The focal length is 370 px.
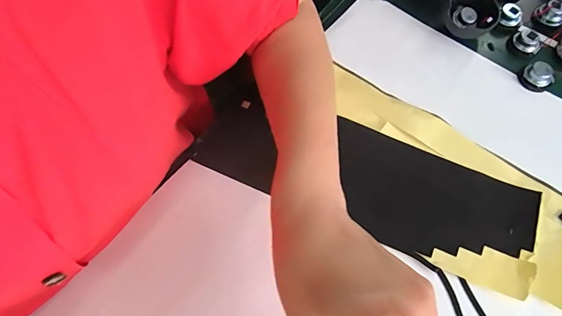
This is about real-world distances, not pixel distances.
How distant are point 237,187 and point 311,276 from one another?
0.175 m

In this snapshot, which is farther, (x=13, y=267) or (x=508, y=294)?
(x=508, y=294)

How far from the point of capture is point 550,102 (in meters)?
0.401

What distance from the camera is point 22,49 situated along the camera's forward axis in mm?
186

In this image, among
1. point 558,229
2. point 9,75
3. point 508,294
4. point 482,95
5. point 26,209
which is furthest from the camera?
point 482,95

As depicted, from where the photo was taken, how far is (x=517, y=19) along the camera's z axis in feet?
1.447

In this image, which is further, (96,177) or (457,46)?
(457,46)

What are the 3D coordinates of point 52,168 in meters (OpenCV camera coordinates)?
(-0.125, 0.006, 0.217)

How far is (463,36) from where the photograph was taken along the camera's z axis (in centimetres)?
43.1

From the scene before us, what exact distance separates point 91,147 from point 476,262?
12.17 inches

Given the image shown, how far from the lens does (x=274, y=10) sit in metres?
0.309

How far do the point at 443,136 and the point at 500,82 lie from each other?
122 millimetres

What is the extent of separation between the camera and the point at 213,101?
0.404 m

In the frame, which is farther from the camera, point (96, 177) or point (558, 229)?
point (558, 229)

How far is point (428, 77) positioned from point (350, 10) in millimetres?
130

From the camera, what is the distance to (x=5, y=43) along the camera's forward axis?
181 millimetres

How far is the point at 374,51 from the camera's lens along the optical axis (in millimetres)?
475

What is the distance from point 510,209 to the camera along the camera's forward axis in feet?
1.094

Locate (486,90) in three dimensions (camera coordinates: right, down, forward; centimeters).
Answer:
(24.4, -7.9, 42.7)

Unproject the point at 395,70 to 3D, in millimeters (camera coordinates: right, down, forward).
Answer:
(146, -111, 468)

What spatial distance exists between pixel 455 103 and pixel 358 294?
34.8 cm

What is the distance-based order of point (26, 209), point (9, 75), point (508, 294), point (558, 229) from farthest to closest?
point (558, 229) → point (508, 294) → point (26, 209) → point (9, 75)
